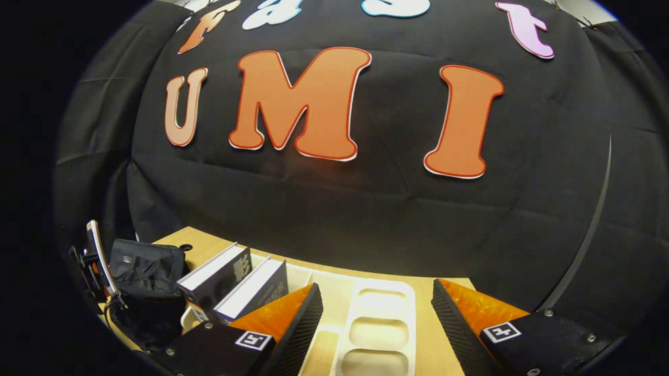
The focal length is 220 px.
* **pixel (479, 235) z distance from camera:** 50 centimeters
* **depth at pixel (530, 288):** 50 centimeters
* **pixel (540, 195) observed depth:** 41 centimeters
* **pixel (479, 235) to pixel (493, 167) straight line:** 23 centimeters
